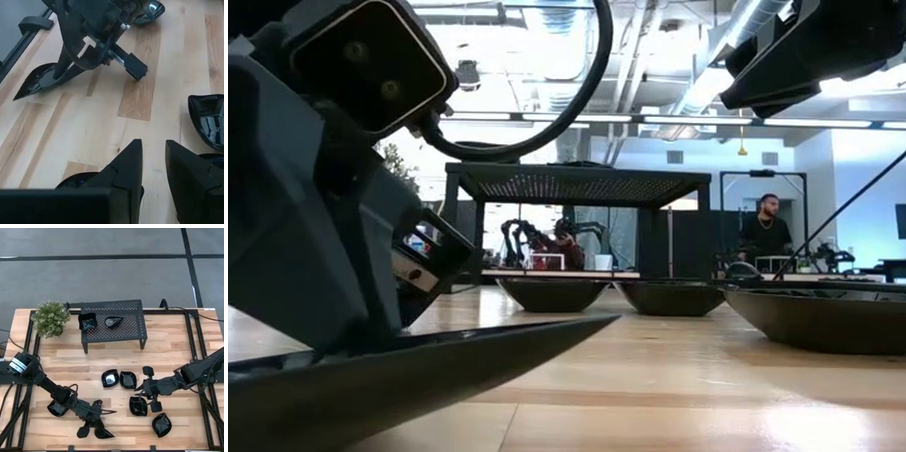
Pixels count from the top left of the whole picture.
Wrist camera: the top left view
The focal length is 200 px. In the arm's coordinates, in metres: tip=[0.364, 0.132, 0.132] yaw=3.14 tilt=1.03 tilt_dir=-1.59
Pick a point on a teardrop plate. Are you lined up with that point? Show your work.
Teardrop plate: at (38, 79)
Spot straight below the gripper: (141, 209)
Error right in the image ~ -0.151 m
Error up in the image ~ 0.169 m
Image right, in the arm's axes = (cos(yaw), sin(yaw)) = (cos(3.14), sin(3.14)) = (-1.000, 0.002)
Image up, in the arm's axes = (-sin(yaw), cos(yaw)) = (-0.002, -1.000)
Move = error right * image right + error up * image up = -0.151 * (-1.000, 0.002) + 0.169 * (-0.002, -1.000) = (0.151, -0.169) m
New position = tip + move = (0.364, 0.132) + (0.151, -0.169) = (0.515, -0.037) m
Distance to move = sqrt(0.151**2 + (-0.169)**2) = 0.227 m
Lined up (within 0.02 m)? 0.227 >= 0.02, so no
